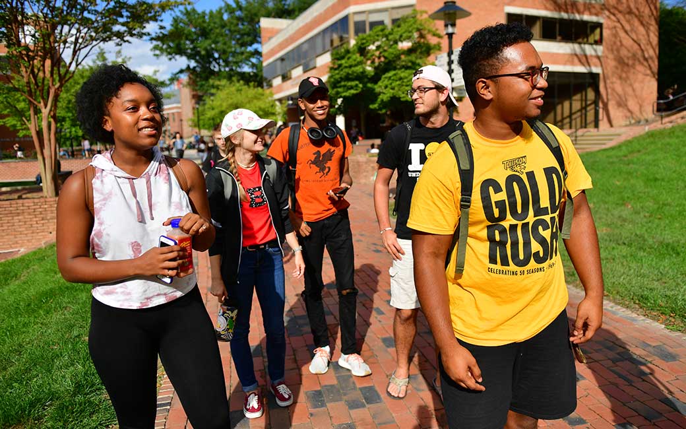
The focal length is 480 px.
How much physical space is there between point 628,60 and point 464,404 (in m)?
34.6

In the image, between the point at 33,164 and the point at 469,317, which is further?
the point at 33,164

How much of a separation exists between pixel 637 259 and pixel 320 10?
105ft

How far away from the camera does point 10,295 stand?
7.12 meters

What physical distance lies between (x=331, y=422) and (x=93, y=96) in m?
2.42

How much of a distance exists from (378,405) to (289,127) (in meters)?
2.27

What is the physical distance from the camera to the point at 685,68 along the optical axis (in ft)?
109

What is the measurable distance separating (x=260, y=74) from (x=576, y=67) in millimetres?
37304

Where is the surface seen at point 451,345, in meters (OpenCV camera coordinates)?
(0.42, 0.50, 1.86)

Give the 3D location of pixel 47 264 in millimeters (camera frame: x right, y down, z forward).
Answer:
(-5395, 922, 8836)

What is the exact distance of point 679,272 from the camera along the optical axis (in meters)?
5.70

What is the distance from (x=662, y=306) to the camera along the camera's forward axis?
4.84 meters

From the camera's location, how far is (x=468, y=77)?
6.68 ft

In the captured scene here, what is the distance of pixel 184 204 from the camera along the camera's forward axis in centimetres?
220

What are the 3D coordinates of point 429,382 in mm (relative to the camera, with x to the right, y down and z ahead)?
(653, 1274, 3670)

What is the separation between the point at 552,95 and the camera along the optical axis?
30.3 metres

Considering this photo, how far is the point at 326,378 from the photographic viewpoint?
3.82 meters

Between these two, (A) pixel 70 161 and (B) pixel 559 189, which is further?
(A) pixel 70 161

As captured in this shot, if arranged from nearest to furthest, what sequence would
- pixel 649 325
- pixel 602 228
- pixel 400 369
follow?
pixel 400 369
pixel 649 325
pixel 602 228

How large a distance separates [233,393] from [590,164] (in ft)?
45.9

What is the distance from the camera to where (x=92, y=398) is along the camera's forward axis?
3.53 metres

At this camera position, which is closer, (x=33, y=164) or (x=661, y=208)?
(x=661, y=208)

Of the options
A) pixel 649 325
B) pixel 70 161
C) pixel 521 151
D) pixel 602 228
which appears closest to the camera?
pixel 521 151
